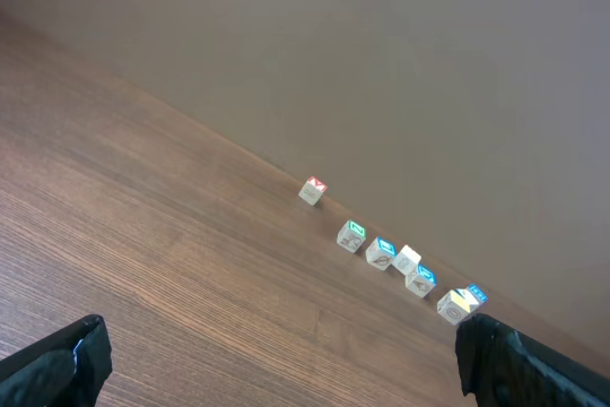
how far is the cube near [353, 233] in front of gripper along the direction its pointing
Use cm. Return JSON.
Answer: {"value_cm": 37.4}
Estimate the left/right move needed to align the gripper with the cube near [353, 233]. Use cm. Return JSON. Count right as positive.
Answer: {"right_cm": 8.7}
